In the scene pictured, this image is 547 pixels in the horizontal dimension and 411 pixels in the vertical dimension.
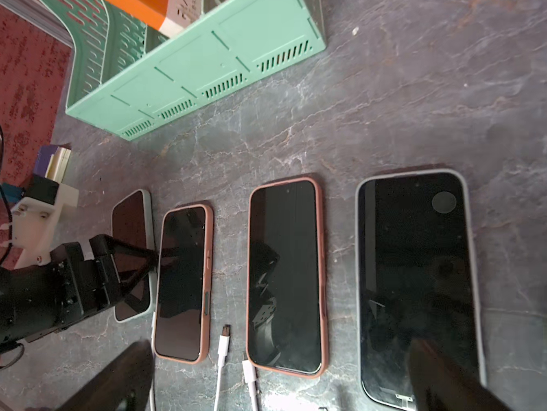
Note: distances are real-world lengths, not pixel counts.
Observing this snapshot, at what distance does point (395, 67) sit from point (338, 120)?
0.205 feet

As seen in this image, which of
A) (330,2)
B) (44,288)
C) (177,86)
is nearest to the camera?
(44,288)

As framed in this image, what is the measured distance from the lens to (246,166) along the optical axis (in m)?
0.301

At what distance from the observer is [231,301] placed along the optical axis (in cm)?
27.5

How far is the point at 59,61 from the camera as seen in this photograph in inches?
27.22

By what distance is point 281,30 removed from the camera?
0.254m

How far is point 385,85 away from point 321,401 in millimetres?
247

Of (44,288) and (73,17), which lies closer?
(44,288)

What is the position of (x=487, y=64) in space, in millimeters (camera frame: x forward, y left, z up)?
(201, -159, 98)

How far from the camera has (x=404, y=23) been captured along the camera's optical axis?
0.240 metres

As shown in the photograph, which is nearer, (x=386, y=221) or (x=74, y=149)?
(x=386, y=221)

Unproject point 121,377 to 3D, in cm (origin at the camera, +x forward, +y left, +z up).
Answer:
(8.0, 4.4, -4.6)

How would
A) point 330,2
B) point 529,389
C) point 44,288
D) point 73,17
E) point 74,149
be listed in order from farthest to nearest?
point 74,149
point 73,17
point 330,2
point 44,288
point 529,389

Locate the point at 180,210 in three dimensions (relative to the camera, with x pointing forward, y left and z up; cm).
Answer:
(32.7, 11.1, -0.5)

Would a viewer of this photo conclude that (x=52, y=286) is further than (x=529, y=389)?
Yes

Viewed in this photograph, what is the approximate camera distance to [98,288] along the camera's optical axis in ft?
0.883

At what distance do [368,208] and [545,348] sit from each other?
125 millimetres

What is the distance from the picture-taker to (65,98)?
2.019 feet

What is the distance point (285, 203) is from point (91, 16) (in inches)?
16.04

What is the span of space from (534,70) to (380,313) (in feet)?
0.622

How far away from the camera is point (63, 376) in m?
0.395

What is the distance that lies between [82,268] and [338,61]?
31.0cm

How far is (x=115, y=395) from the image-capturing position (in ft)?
0.252
